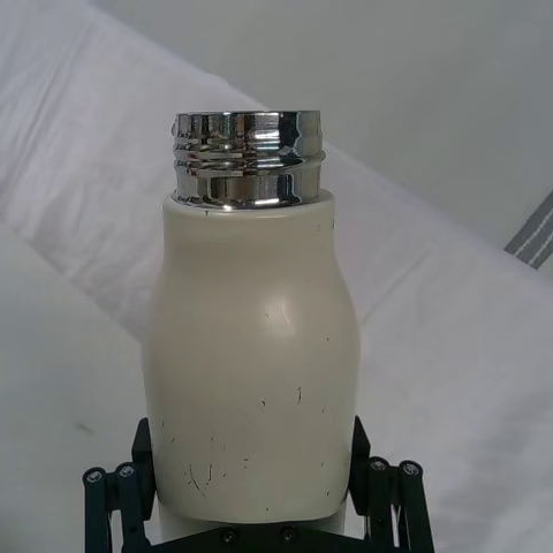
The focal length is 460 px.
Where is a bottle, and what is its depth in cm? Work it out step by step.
Pixel: (252, 342)
Edges: (251, 112), (251, 522)
Span in pixels = 522 − 112 = 410 px
Real span ≈ 11.1 cm
Depth = focal length × real span ÷ span in pixels = 460 × 11.1 ÷ 410 = 12.5 cm
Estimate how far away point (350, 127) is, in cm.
71.3
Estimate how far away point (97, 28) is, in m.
0.608
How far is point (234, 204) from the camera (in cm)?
11.1
